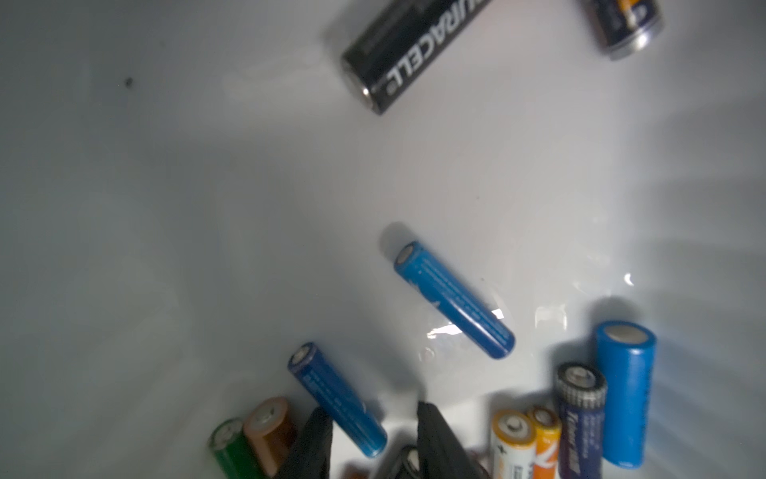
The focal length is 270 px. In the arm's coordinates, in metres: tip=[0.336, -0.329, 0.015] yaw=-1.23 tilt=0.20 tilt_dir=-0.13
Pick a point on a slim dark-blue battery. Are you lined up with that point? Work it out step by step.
Slim dark-blue battery: pixel (336, 398)
Spot straight below the gripper: (376, 404)
Offset right in the picture ≈ -0.013 m
Offset up in the picture ≈ 0.010 m
Picture right, in the arm's axes = (cos(yaw), sin(yaw)) = (cos(-1.23), sin(-1.23)) = (0.334, -0.942)
Picture up, in the arm's axes = (-sin(yaw), cos(yaw)) = (0.942, 0.334)
Move = offset right × picture right + offset up × picture up = -0.013 × (0.334, -0.942) + 0.010 × (0.942, 0.334) = (0.005, 0.016) m
Goal = tip + move = (0.336, -0.329) + (0.005, 0.016) = (0.341, -0.313) m
Length of the move = √(0.005² + 0.016²) = 0.017 m
Lined up (within 0.02 m)? 0.017 < 0.02, so yes
